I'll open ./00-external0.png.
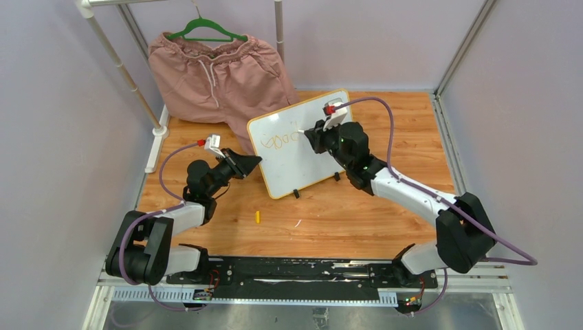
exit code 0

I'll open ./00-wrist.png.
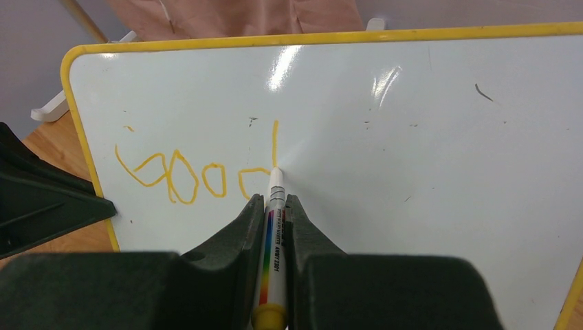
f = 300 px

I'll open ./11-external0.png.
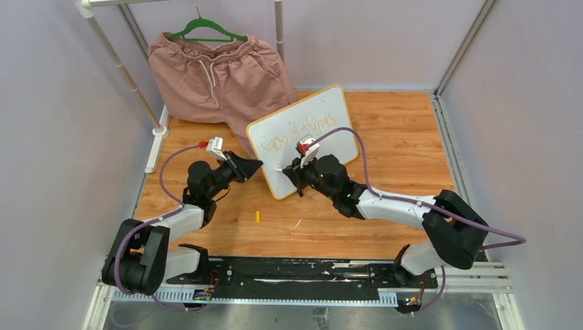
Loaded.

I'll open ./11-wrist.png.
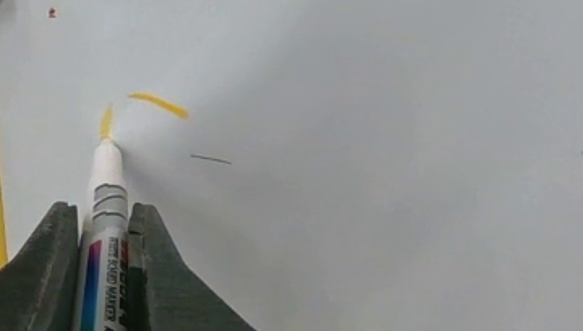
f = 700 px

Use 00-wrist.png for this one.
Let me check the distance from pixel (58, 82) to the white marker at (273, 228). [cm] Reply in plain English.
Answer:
It comes to 65.4 centimeters.
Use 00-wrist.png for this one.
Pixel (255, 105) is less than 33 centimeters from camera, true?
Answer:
yes
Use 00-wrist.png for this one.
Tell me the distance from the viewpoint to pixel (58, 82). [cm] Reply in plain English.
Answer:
Estimated at 56.4 centimeters.
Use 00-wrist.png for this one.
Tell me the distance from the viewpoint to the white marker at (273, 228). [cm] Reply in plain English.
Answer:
Looks like 11.4 centimeters.
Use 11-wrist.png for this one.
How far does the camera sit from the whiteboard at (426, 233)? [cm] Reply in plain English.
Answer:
Roughly 19.5 centimeters from the viewpoint.
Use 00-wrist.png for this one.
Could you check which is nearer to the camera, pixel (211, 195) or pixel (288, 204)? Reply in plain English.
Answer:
pixel (288, 204)
